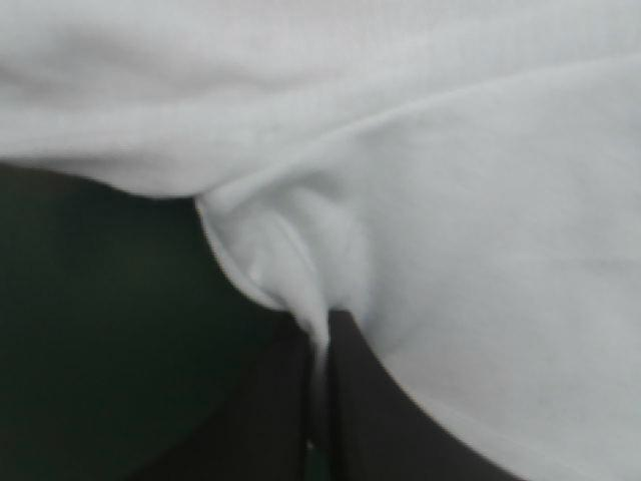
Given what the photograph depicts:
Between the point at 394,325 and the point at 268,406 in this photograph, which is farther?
the point at 394,325

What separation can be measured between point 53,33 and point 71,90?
0.010 m

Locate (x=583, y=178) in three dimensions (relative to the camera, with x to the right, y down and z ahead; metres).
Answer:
(0.057, -0.008, 0.108)

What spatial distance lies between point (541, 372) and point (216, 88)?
0.102m

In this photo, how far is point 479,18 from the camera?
95mm

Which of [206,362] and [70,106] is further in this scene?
[206,362]

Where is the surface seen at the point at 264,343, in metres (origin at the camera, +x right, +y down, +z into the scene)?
(-0.012, 0.030, 0.118)

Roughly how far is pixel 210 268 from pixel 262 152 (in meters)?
0.029

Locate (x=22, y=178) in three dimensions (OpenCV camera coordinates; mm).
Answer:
(-58, -7, 98)

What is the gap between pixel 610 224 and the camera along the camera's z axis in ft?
0.365

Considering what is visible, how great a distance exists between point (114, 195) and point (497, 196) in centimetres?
8.0

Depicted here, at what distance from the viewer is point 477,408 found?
0.127 metres

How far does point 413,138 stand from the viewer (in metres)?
0.101

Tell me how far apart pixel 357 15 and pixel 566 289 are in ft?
0.256

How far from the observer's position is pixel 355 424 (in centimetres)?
7.2

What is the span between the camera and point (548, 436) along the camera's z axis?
13.0cm

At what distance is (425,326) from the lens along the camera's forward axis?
0.118 meters

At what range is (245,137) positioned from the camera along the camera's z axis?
96mm

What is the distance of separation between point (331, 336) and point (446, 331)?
0.107 feet

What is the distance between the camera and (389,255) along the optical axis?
110 mm

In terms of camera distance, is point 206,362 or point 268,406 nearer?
point 268,406
